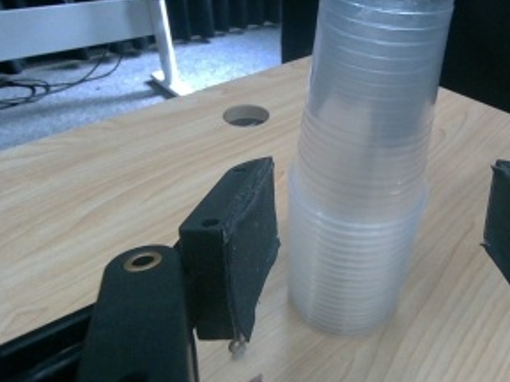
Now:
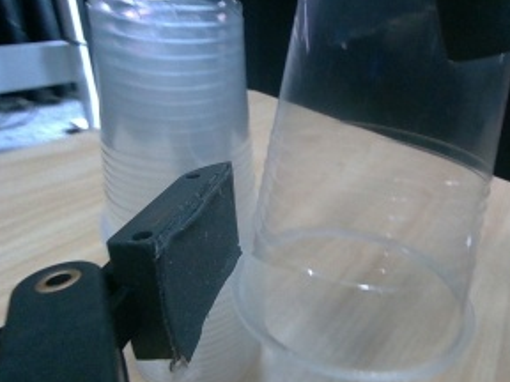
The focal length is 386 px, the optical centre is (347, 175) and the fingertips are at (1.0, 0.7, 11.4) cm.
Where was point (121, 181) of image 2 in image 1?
[317, 146]
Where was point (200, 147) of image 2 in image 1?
[392, 127]
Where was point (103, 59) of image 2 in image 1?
[326, 38]
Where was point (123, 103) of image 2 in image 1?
[335, 80]
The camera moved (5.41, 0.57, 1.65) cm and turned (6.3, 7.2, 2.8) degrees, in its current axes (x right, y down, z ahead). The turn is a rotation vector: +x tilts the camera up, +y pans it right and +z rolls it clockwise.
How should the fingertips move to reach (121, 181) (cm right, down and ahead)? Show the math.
Match in image 1: (317, 146)
Lens distortion: small
With the camera's turn undone = (317, 146) rotated by (-6.3, -7.2, -2.8) degrees = (267, 191)
Disparity in x = 267 - 121 = 146 px
Pixels from centre = 267 - 347 = -80 px
Depth = (focal length * move right - pixels from centre * move ahead) / disparity = (386 * 5.41 - (-80) * 1.65) / 146 = (2088.26 - (-132)) / 146 = 2220.26 / 146 = 15.2 cm
Right of the camera = (x - centre x) * depth / focal length = (121 - 347) * 15.2 / 386 = -8.9 cm
Down from the camera = (y - centre y) * depth / focal length = (181 - 175) * 15.2 / 386 = 0.2 cm
Offset = (right, down, depth) - fingertips = (-8.9, 0.2, 15.2) - (1.0, 0.7, 11.4) = (-9.9, -0.5, 3.8) cm
Between the fingers? no
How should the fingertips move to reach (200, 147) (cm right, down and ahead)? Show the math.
Match in image 1: (392, 127)
Lens distortion: small
With the camera's turn undone = (392, 127) rotated by (-6.3, -7.2, -2.8) degrees = (342, 169)
Disparity in x = 342 - 200 = 142 px
Pixels from centre = 342 - 347 = -5 px
Depth = (focal length * move right - pixels from centre * move ahead) / disparity = (386 * 5.41 - (-5) * 1.65) / 142 = (2088.26 - (-8.25)) / 142 = 2096.51 / 142 = 14.8 cm
Right of the camera = (x - centre x) * depth / focal length = (200 - 347) * 14.8 / 386 = -5.6 cm
Down from the camera = (y - centre y) * depth / focal length = (147 - 175) * 14.8 / 386 = -1.1 cm
Offset = (right, down, depth) - fingertips = (-5.6, -1.1, 14.8) - (1.0, 0.7, 11.4) = (-6.6, -1.8, 3.4) cm
Between the fingers? no
